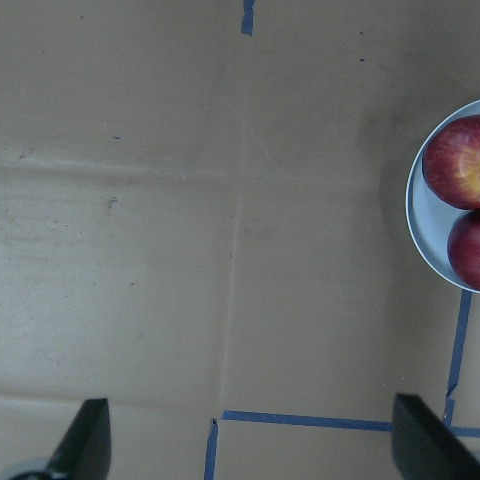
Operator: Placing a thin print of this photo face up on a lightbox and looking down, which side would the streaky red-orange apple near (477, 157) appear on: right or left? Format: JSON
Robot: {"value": "right"}
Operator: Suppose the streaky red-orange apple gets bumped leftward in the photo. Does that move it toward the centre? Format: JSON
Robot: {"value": "yes"}
